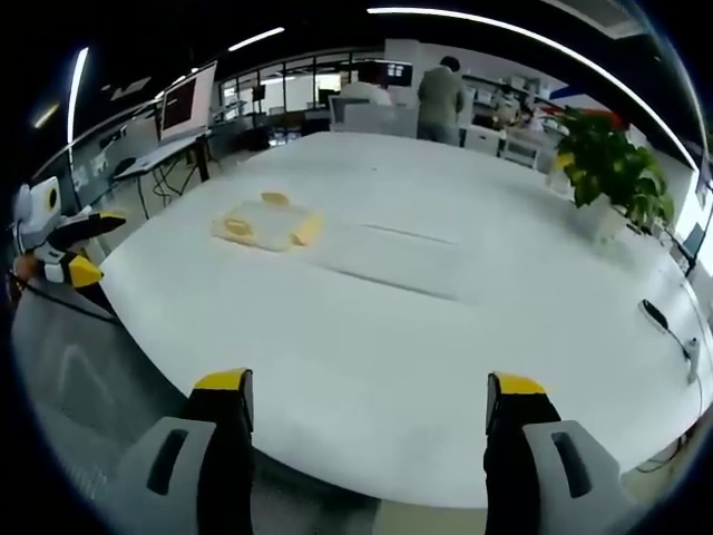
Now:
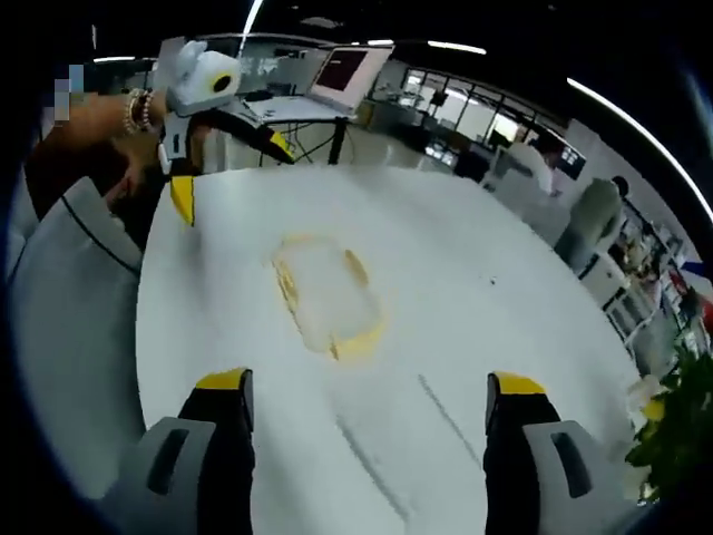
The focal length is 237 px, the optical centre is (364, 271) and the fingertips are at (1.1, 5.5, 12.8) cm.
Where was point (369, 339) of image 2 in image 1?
[315, 223]
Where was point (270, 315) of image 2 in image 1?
[236, 259]
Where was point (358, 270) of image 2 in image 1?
[278, 200]
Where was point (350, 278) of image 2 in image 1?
[276, 208]
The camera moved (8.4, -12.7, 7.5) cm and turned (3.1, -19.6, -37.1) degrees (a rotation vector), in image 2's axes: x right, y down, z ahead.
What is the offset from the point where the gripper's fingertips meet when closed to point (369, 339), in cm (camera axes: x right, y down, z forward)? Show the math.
In image 1: (315, 223)
Lens distortion: small
Corrected for the turn = (315, 223) rotated by (-3.1, 19.6, 37.1) degrees = (426, 241)
Disparity in y = 241 - 339 = -98 px
Pixels from centre = 241 - 271 = -30 px
Depth = (focal length · move down - pixels from centre · move ahead) / disparity = (237 · (-12.7) - (-30) · 7.5) / (-98) = (-3009.9 - (-225)) / (-98) = -2784.9 / (-98) = 28.4 cm
Right of the camera ≈ 0.6 cm
Down from the camera ≈ 8.4 cm
From the fingertips = (right, down, depth) - fingertips = (0.6, 8.4, 28.4) - (1.1, 5.5, 12.8) = (-0.5, 2.9, 15.6) cm
Is that point where the fingertips would close? no
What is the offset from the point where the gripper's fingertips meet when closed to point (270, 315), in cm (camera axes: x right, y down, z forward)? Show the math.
In image 1: (236, 259)
Lens distortion: too large to triangulate
Estimated depth ≈ 26.0 cm
Right of the camera ≈ -11.2 cm
Down from the camera ≈ 5.3 cm
From the fingertips = (right, down, depth) - fingertips = (-11.2, 5.3, 26.0) - (1.1, 5.5, 12.8) = (-12.3, -0.2, 13.2) cm
Is that point where the fingertips would close? no
